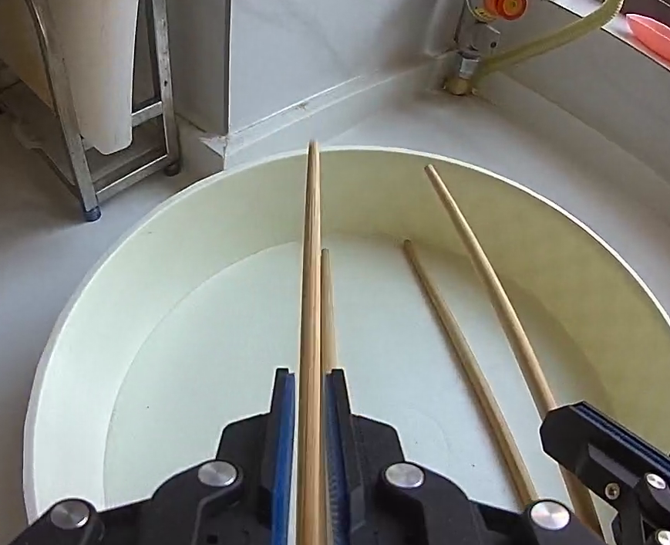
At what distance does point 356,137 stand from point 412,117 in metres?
0.07

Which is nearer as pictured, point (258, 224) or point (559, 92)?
point (258, 224)

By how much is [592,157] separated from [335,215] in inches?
12.96

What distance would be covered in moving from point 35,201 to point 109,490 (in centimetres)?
23.3

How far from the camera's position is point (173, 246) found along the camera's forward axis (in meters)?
0.21

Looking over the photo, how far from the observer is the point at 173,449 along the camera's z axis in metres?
0.19

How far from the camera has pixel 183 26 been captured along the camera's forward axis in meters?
0.25

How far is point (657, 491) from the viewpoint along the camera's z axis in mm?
98

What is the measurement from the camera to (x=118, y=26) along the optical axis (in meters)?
0.18

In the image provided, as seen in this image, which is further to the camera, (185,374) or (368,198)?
(368,198)

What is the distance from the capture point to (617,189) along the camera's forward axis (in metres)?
0.42

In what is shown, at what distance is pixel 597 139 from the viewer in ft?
1.38

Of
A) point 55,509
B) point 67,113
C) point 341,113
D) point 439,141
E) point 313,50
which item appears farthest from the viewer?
point 439,141

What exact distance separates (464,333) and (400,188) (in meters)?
0.09

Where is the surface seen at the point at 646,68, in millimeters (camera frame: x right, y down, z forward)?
(305, -194, 352)

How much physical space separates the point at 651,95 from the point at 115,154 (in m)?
0.48

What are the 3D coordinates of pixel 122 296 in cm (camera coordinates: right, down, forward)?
(-9.2, 1.0, 19.0)

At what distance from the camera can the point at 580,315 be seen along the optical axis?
25.2cm

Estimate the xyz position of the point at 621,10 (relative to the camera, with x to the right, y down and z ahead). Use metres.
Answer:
(0.343, -0.303, 0.416)

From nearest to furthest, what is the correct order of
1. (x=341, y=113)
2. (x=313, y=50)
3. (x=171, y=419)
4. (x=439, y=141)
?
(x=171, y=419)
(x=313, y=50)
(x=341, y=113)
(x=439, y=141)

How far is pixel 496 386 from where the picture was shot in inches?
9.19

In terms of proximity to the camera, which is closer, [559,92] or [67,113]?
[67,113]

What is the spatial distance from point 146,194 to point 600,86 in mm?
433
